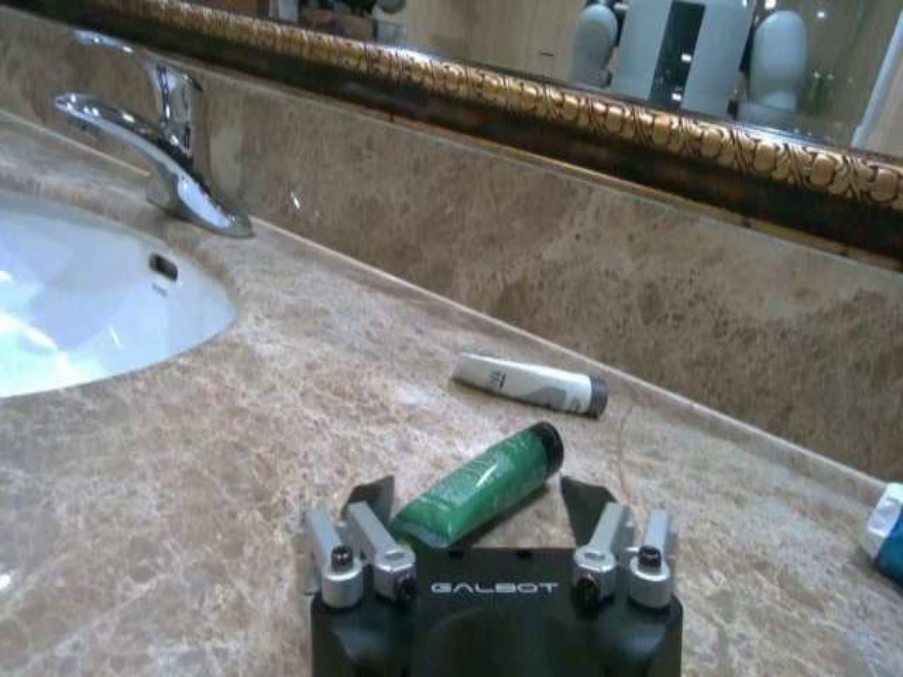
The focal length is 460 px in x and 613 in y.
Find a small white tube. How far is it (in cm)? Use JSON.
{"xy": [529, 382], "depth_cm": 33.4}
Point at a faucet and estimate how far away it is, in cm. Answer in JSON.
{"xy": [160, 134], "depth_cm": 46.8}
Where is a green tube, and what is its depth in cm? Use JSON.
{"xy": [480, 484], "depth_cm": 21.4}
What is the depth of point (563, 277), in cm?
43.9
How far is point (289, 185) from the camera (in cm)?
54.9
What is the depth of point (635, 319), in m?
0.419
